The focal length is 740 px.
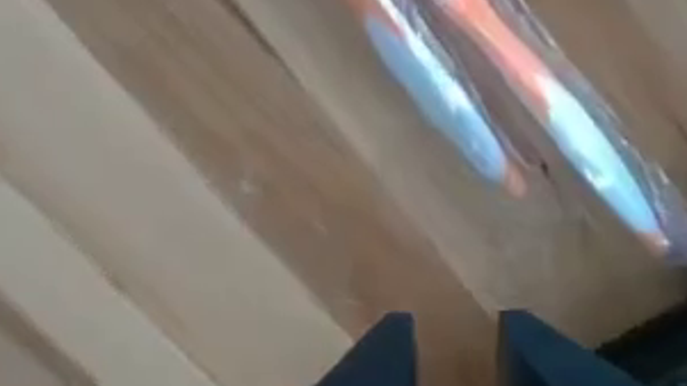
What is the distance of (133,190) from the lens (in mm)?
234

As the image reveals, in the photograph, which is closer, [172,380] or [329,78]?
[329,78]

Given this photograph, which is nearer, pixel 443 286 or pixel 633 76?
pixel 633 76

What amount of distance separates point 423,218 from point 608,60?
0.071m

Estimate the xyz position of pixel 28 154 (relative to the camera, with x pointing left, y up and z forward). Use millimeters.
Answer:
(95, 12, 232)

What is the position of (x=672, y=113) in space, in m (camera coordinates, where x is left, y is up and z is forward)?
(-0.094, 0.023, 0.206)

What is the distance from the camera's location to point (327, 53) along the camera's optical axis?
20.9cm

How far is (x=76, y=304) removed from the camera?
0.835 ft

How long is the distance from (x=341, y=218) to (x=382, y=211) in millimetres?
13

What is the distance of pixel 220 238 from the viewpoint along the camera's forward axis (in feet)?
0.780

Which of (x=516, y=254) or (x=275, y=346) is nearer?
(x=516, y=254)

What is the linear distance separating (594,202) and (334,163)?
8.0 cm

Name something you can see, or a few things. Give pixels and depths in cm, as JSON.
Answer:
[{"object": "orange-handled wrapped toothbrush", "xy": [471, 12], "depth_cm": 20.0}]

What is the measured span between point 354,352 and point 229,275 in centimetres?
16.1

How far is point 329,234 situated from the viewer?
9.19 inches

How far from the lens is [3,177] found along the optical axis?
236mm

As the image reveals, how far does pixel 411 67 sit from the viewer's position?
0.682 feet

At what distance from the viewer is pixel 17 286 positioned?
9.99 inches
